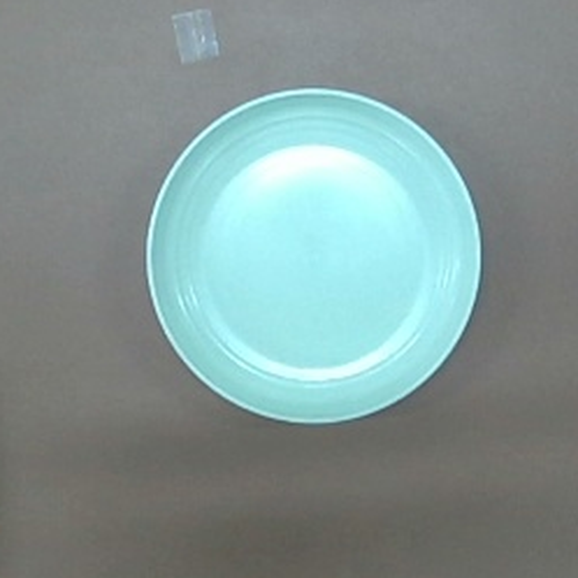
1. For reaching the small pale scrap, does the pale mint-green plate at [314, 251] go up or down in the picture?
Up
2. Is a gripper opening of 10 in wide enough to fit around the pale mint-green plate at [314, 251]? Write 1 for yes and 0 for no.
1
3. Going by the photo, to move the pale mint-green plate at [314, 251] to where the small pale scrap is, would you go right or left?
Left
